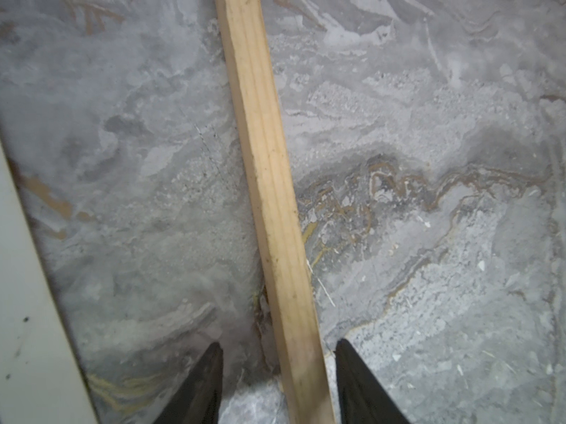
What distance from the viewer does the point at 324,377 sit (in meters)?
0.091

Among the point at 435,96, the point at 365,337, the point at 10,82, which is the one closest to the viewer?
the point at 10,82

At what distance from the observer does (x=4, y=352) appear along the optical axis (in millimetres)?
80

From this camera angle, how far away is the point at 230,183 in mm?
108

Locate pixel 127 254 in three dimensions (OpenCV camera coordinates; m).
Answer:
(-0.062, 0.016, 0.094)

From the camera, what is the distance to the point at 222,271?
104 millimetres

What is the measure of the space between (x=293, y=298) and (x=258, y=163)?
0.049m

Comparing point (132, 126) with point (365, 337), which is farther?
point (365, 337)

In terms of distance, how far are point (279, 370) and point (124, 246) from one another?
0.084 metres

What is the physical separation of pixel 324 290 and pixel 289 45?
0.115m

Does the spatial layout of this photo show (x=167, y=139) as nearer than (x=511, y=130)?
Yes

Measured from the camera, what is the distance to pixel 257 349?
105 millimetres

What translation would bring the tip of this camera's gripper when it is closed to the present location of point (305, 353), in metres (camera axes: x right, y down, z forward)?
(0.011, -0.003, -0.003)

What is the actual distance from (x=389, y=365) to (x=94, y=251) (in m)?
0.146

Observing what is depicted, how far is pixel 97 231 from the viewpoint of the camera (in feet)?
0.300

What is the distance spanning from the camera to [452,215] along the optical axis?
5.62 inches

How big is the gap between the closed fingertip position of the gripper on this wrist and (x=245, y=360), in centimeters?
2.0

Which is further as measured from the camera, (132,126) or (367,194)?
(367,194)

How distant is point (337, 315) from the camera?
118mm

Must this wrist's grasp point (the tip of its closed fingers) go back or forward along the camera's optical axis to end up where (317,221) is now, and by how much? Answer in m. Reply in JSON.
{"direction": "forward", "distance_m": 0.025}

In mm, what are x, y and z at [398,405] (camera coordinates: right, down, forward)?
(61, 95, 124)

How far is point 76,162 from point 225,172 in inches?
2.21

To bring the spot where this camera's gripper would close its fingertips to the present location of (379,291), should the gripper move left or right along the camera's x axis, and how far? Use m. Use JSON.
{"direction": "right", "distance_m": 0.053}

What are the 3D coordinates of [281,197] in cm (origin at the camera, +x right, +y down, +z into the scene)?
(-0.1, -0.5, 9.2)

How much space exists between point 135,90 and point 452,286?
0.613 feet

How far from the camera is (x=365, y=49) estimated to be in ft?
0.439

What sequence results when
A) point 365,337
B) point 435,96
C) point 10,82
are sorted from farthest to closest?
point 435,96
point 365,337
point 10,82
